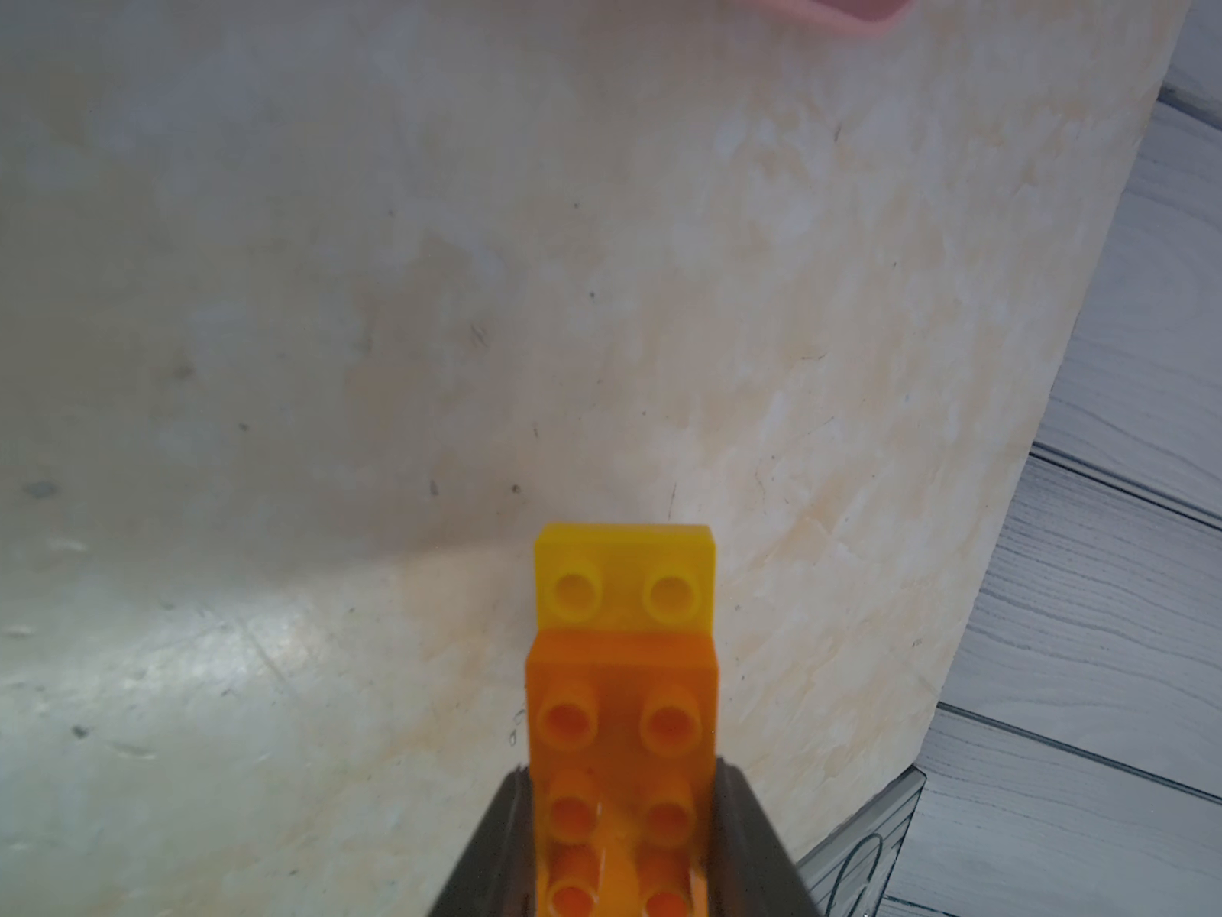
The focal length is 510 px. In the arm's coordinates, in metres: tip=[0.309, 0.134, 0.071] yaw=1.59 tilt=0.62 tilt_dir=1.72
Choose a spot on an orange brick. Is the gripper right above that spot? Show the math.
Orange brick: pixel (622, 698)
Spot straight below the gripper: (629, 778)
Error right in the image: about -0.005 m
Error up in the image: about 0.023 m
Image right, in the arm's axes = (cos(yaw), sin(yaw)) = (cos(1.59), sin(1.59)) = (-0.019, 1.000)
Image up, in the arm's axes = (-sin(yaw), cos(yaw)) = (-1.000, -0.019)
Move = error right * image right + error up * image up = -0.005 * (-0.019, 1.000) + 0.023 * (-1.000, -0.019) = (-0.023, -0.005) m
New position = tip + move = (0.309, 0.134) + (-0.023, -0.005) = (0.286, 0.129) m
Length of the move = sqrt((-0.023)^2 + (-0.005)^2) = 0.024 m
Lined up (within 0.02 m)? 0.024 >= 0.02, so no
